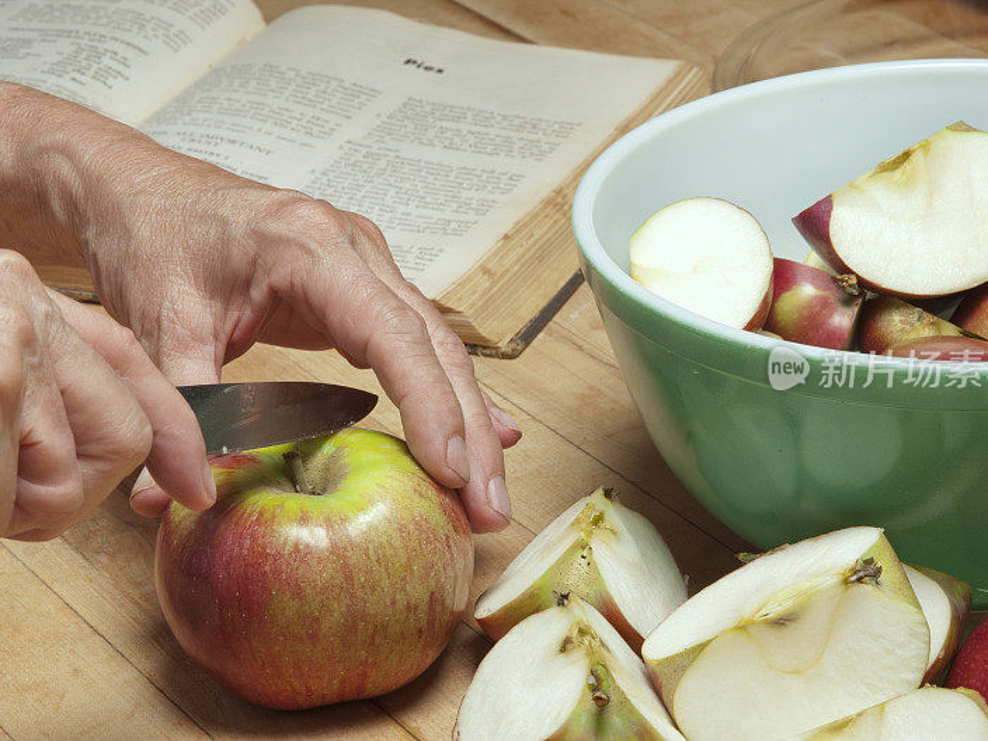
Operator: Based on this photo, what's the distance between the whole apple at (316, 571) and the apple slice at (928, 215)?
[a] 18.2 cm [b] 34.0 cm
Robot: a
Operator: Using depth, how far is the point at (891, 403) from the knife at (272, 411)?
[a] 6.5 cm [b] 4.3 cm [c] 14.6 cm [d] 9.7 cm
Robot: c
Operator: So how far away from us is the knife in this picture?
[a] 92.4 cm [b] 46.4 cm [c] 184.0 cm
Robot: b
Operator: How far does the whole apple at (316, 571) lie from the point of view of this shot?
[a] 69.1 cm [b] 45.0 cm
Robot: b
